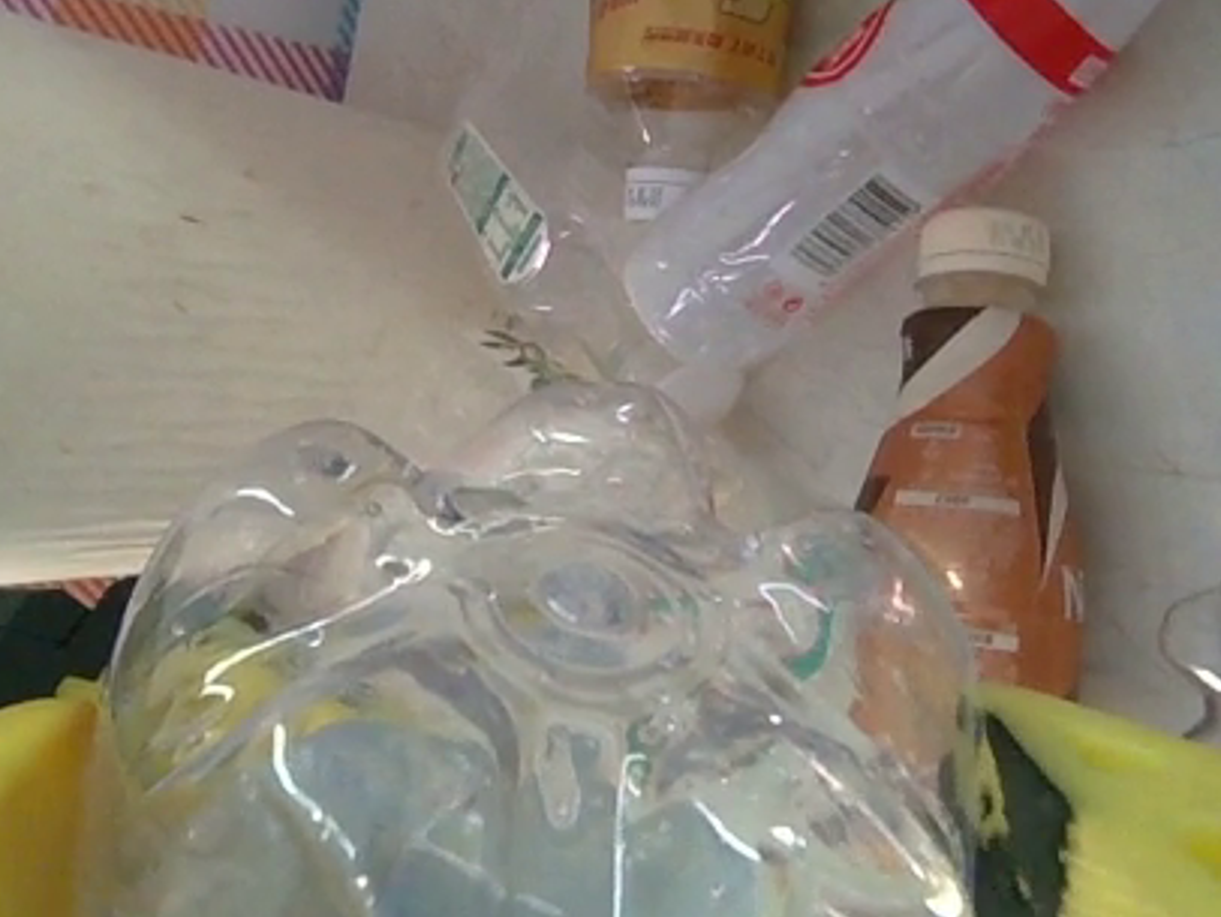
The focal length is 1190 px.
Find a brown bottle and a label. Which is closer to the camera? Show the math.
Brown bottle: pixel (969, 476), depth ≈ 27.9 cm
Label: pixel (506, 220), depth ≈ 43.0 cm
Comparison: 27.9 < 43.0
Answer: brown bottle
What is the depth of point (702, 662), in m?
0.094
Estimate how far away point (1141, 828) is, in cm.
6.8
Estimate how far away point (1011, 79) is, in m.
0.289
